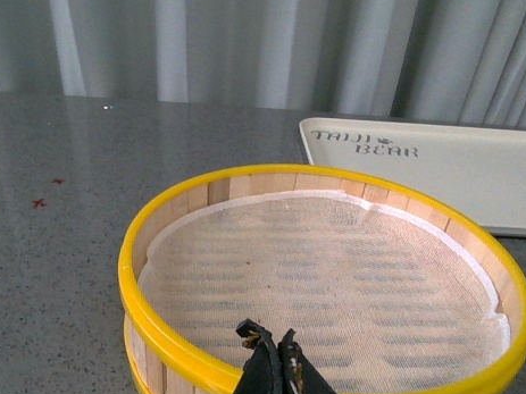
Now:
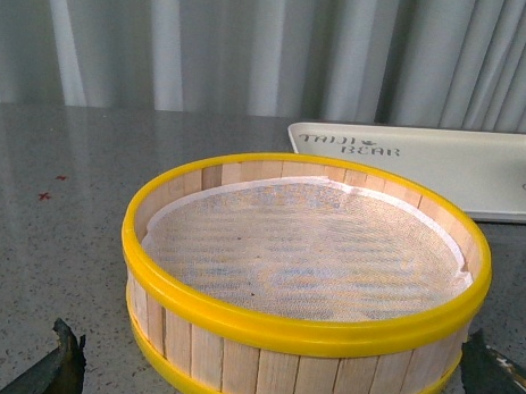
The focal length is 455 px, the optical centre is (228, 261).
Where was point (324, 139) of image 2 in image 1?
[337, 136]
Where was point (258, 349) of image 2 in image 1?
out of view
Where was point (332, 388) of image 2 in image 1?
out of view
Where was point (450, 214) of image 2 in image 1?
[482, 242]
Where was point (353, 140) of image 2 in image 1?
[369, 137]
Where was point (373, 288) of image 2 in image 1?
[395, 327]
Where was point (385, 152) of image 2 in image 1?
[403, 152]
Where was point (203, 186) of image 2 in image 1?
[209, 201]
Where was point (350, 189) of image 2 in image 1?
[369, 205]
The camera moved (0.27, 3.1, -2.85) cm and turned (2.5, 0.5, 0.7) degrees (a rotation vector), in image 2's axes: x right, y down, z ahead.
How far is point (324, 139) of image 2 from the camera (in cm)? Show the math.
Match in image 1: (337, 136)
Lens distortion: small
Corrected for the turn = (337, 136) rotated by (-2.5, -0.5, -0.7) degrees = (330, 156)
Parallax in y = 156 − 139 = 17 px
Pixels from centre = 156 − 261 = -105 px
Depth = (focal length × move down − pixels from centre × move ahead) / parallax = (455 × 3.1 − (-105) × (-2.85)) / 17 = (1410.5 − 299.25) / 17 = 1111.25 / 17 = 65.4 cm
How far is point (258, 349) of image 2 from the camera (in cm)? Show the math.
Match in image 1: out of view, so can't triangulate
Depth ≈ 20.3 cm
